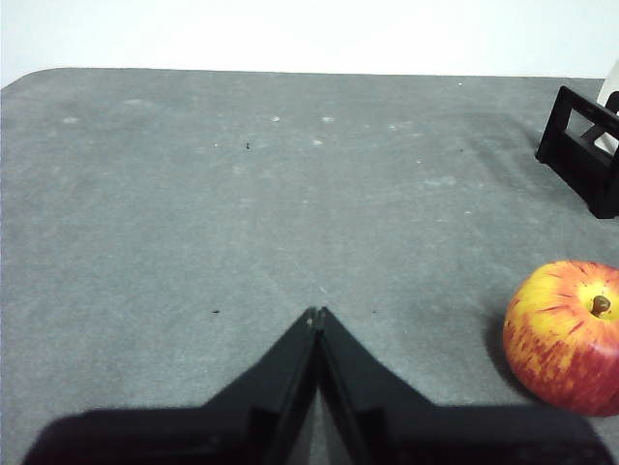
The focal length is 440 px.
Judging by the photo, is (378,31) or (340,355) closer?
(340,355)

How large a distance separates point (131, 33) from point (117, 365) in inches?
23.01

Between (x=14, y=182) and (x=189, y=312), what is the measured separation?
0.802 ft

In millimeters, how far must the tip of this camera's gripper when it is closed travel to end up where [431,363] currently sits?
145

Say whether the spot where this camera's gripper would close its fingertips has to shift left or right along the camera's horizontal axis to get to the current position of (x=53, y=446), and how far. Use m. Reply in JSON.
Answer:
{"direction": "left", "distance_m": 0.031}

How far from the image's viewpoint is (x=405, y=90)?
25.47 inches

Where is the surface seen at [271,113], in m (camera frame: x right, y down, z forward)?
(-0.057, -0.150, 0.553)

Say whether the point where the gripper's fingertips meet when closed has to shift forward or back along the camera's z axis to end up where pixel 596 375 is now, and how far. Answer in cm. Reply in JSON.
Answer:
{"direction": "forward", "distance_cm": 5.9}

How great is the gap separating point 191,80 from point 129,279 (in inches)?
17.12

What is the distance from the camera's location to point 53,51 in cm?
66.9

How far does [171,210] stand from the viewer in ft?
1.208

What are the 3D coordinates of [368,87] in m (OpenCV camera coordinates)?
(0.075, -0.215, 0.650)

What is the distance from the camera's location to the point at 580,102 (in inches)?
16.20

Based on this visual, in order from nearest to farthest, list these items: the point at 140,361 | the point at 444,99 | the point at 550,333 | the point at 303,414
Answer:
the point at 303,414 < the point at 550,333 < the point at 140,361 < the point at 444,99

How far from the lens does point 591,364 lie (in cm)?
19.2

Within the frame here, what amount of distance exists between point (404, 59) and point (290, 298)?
1.800ft

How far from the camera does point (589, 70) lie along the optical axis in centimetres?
73.1

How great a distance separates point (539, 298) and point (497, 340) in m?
0.067

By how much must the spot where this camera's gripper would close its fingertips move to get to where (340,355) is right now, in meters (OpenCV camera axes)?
(0.005, 0.000, -0.035)

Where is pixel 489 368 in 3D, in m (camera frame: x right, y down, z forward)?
(0.098, 0.077, 0.251)

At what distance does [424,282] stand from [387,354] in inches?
2.83

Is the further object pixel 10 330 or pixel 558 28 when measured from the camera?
pixel 558 28

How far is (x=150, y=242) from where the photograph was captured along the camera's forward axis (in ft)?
1.092

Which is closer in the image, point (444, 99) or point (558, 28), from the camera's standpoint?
point (444, 99)

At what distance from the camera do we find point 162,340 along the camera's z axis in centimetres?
25.9

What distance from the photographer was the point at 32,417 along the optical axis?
217mm

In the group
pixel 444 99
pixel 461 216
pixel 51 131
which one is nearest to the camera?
pixel 461 216
